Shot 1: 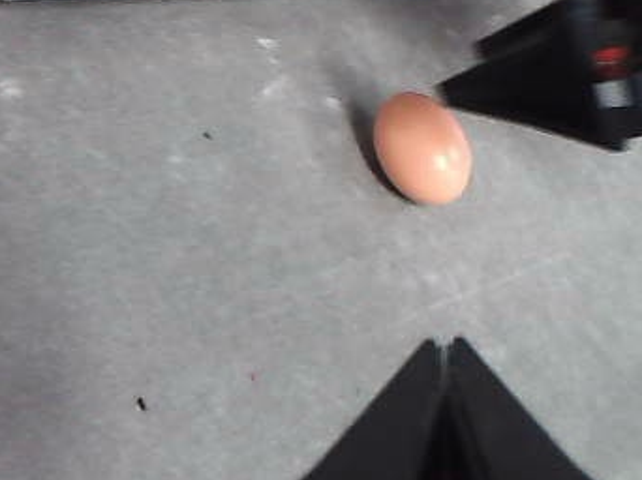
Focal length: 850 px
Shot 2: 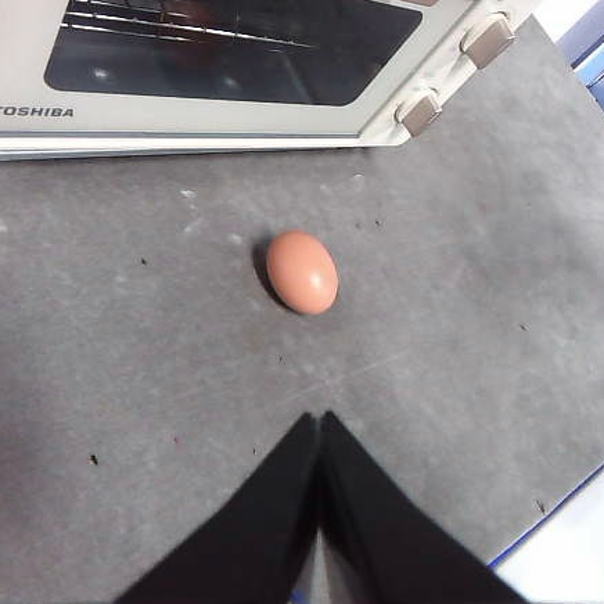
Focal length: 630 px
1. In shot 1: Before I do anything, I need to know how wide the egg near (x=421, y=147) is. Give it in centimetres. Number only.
4
